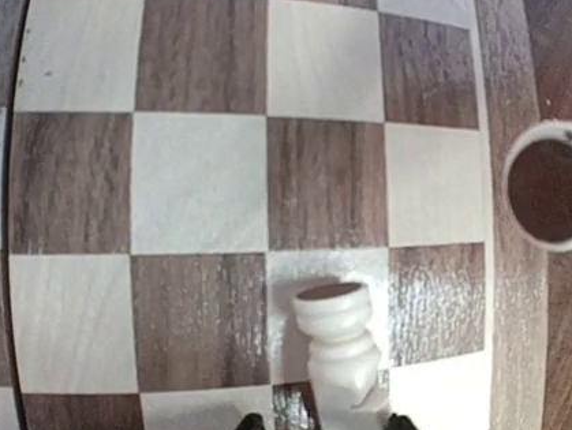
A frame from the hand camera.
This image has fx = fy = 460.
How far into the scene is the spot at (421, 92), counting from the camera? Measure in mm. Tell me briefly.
The camera is separated from the spot at (421, 92) by 113 millimetres.

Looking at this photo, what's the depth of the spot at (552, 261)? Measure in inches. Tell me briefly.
The spot at (552, 261) lies at roughly 6.0 inches from the camera.

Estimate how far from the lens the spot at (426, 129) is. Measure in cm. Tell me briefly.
The depth of the spot at (426, 129) is 11.3 centimetres.

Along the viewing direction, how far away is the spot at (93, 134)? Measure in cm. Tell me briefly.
Seen from the camera, the spot at (93, 134) lies at a depth of 9.3 centimetres.

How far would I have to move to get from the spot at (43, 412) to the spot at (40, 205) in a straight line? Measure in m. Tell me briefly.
The distance separating the spot at (43, 412) and the spot at (40, 205) is roughly 0.046 metres.

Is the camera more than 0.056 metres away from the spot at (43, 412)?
Yes

